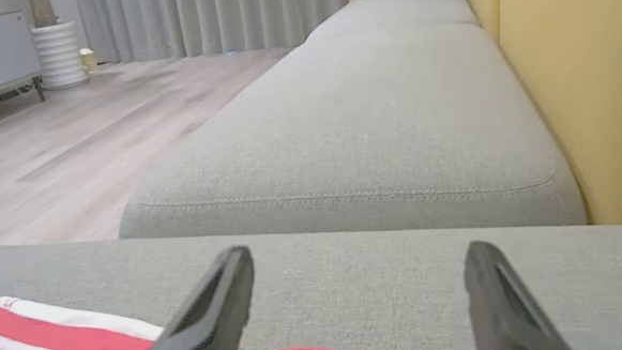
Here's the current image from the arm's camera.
Say the depth of point column 137, row 62. (in m)

around 4.09m

In this picture, how far from the camera is point column 106, row 91, in m?

around 3.16m

Can you estimate how far point column 619, row 167 is from point column 73, row 96, in m?

around 3.16m

How far is point column 577, row 72 away from point column 137, row 62, in m?

around 3.88m

Using depth, how far is point column 106, row 91 from point column 59, row 118, in m?

around 0.52m

